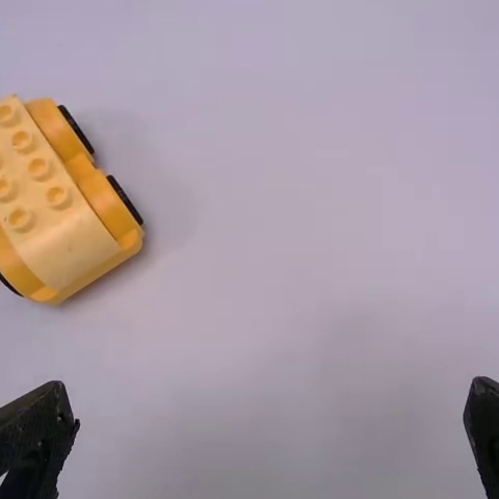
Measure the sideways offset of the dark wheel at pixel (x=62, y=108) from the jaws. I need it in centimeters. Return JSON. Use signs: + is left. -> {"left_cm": 9.5}
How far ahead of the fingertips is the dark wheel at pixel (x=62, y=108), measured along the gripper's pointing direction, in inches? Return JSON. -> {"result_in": 5.0}
